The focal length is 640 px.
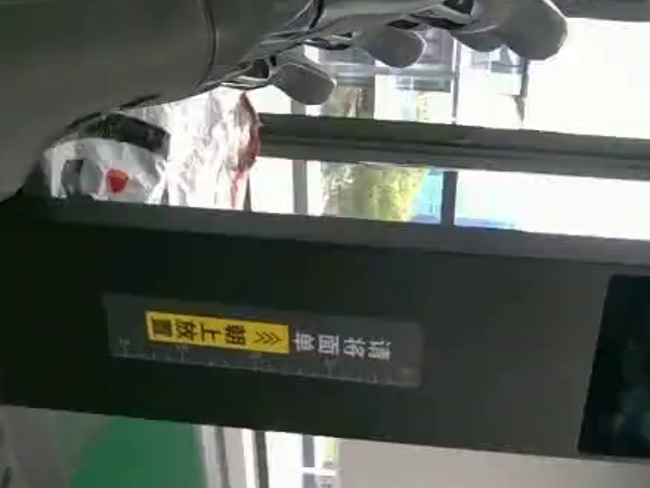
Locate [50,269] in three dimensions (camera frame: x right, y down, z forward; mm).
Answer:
(-146, 13, 366)

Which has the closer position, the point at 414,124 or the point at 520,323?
the point at 520,323

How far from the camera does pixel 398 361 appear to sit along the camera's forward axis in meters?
0.343

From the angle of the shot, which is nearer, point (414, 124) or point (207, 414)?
point (207, 414)

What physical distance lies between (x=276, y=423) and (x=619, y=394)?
0.191 metres

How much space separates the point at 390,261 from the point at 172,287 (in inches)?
4.70

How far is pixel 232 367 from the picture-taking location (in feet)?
1.195

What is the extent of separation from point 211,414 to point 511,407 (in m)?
0.169

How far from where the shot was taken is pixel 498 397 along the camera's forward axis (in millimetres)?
339

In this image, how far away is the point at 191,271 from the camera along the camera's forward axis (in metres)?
0.349

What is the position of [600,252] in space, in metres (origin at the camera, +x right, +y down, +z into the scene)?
(0.142, 0.004, 0.309)

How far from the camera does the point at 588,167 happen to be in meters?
1.278

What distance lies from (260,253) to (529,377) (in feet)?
0.516

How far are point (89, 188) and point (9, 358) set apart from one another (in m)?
0.107

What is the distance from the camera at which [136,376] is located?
378mm

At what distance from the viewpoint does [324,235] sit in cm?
33.0

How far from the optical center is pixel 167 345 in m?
0.367

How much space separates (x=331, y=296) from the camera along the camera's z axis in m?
0.337

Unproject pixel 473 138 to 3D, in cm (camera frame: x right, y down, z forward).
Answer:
(32.3, -22.9, 133.1)

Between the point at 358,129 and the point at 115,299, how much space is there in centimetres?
107.8
